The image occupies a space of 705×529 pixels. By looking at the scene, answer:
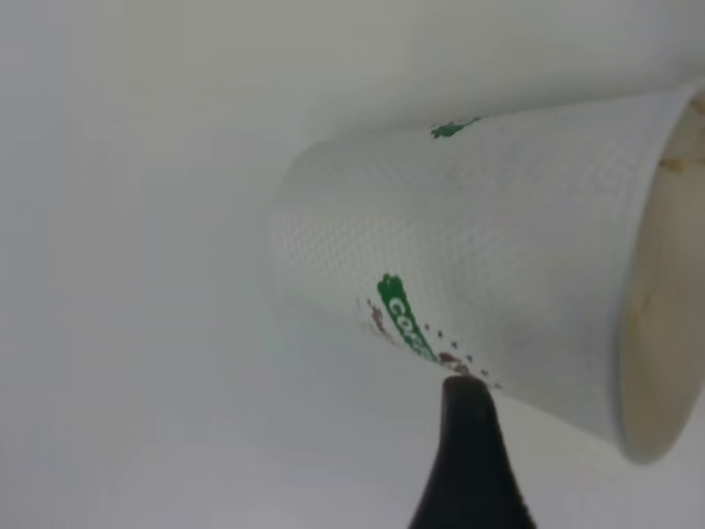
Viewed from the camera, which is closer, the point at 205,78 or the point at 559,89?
the point at 559,89

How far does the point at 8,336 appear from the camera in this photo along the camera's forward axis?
0.44 metres

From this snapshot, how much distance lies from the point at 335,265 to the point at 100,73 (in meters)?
0.21

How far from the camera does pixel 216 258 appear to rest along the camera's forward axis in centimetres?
32.9

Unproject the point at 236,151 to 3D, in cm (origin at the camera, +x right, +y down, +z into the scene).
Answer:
(-5.6, -5.5, 30.7)

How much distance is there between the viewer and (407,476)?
0.30 metres

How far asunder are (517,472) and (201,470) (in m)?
0.18

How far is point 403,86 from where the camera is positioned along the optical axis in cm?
25.8

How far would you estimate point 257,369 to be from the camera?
33.1 cm

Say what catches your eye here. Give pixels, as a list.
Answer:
- cup [485, 265]

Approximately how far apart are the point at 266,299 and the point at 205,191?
0.06 m

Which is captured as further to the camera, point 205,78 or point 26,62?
point 26,62

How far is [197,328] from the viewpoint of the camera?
13.65 inches

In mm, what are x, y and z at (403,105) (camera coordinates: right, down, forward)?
(17, -64, 260)

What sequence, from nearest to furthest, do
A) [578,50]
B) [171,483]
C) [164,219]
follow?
1. [578,50]
2. [164,219]
3. [171,483]

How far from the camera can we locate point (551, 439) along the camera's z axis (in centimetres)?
25.7

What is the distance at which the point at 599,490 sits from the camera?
0.25m

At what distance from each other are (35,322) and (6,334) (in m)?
0.04
